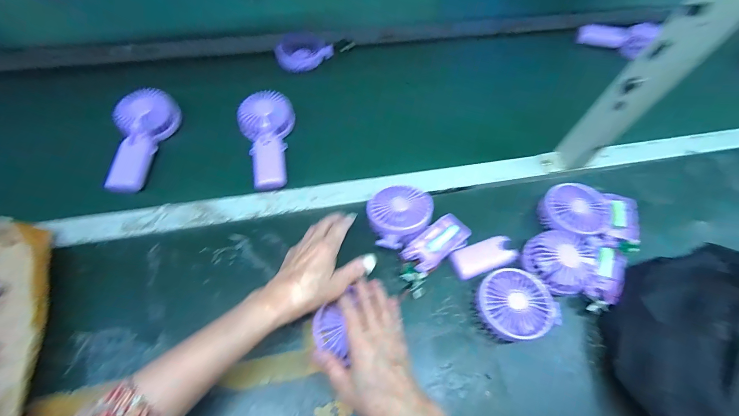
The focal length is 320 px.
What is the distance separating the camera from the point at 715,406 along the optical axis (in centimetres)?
31.5

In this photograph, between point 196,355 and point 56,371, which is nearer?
point 196,355

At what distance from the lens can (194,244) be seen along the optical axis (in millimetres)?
461

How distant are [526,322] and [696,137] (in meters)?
0.576

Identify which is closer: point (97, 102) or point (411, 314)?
point (411, 314)

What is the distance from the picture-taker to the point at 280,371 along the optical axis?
38.8 centimetres

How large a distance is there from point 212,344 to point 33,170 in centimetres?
106.8

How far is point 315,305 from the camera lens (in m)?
0.337

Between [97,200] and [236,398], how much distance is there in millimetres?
1200

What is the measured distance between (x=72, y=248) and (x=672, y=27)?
812 mm

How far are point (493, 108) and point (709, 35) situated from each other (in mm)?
448

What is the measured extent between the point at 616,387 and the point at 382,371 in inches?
12.17

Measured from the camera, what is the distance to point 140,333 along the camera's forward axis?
397 millimetres

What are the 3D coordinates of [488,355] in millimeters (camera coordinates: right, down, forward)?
(152, 190, 408)

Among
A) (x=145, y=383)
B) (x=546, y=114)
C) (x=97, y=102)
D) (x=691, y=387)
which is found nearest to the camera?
(x=145, y=383)

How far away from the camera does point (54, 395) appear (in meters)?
0.356

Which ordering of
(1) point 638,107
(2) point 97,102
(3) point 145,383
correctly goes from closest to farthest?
1. (3) point 145,383
2. (1) point 638,107
3. (2) point 97,102

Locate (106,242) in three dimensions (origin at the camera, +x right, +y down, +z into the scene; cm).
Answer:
(-37.4, 4.9, 45.2)

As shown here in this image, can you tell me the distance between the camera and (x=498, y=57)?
2.564 ft

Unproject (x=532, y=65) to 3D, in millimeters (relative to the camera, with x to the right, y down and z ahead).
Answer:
(395, -343, 768)

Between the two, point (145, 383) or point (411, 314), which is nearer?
point (145, 383)

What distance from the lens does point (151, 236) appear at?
18.19 inches

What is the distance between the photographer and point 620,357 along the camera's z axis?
388mm
